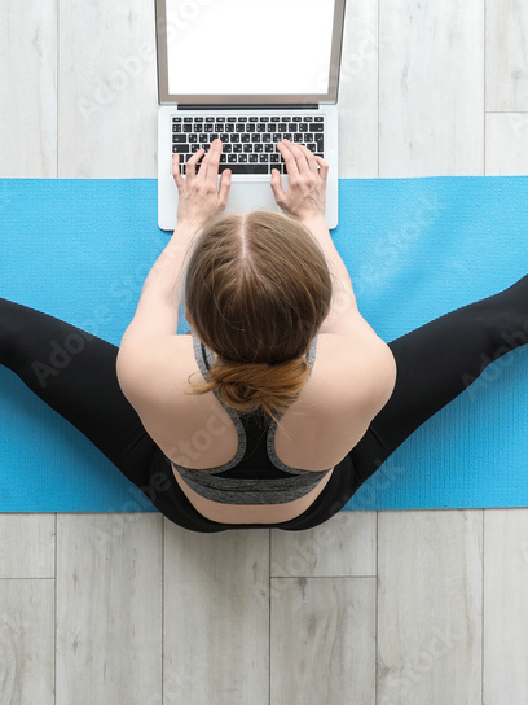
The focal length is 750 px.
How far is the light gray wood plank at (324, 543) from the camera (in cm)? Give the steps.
Endpoints: (270, 543), (376, 543)
Physical size ≈ 20.5 cm
Apparent size = 376 − 270 = 106 px
Distance from the camera = focal length × physical size / apparent size = 750 × 20.5 / 106 = 145.0 cm
